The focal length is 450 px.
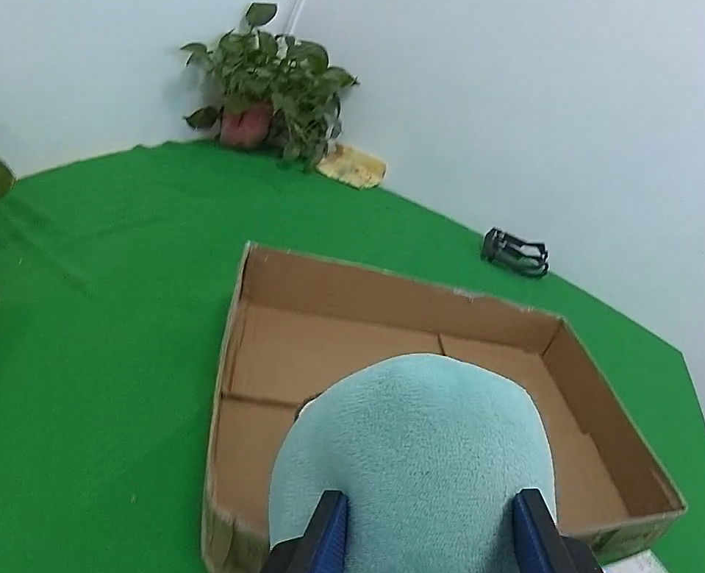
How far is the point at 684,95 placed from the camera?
762mm

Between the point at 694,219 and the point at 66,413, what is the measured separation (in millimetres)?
1179

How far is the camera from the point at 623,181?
89.4 centimetres

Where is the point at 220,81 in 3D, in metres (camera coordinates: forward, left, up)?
(1.096, 0.367, 0.559)

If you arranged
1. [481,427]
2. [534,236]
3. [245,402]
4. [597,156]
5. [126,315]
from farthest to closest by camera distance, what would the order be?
[534,236] > [597,156] > [126,315] > [245,402] > [481,427]

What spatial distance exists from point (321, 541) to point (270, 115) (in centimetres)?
114.5

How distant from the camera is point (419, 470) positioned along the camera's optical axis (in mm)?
107

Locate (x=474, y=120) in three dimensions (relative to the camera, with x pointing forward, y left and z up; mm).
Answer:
(1021, -273, 412)

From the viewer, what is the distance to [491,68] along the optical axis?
96.1 centimetres

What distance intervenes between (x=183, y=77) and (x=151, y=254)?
2.075ft

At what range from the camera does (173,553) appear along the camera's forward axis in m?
0.262

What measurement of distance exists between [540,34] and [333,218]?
0.649m

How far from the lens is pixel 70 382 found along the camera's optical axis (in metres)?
0.368

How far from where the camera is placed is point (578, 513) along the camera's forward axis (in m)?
0.371

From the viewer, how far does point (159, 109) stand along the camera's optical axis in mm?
983

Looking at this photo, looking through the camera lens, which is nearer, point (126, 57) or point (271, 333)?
point (271, 333)

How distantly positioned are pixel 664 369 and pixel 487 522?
2.995 feet

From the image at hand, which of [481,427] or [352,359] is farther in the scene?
[352,359]

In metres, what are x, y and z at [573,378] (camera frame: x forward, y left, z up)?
(0.557, -0.300, -0.118)

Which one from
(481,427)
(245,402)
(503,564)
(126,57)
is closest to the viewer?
(503,564)

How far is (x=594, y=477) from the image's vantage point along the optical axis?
0.421 meters

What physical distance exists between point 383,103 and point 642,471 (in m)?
1.018
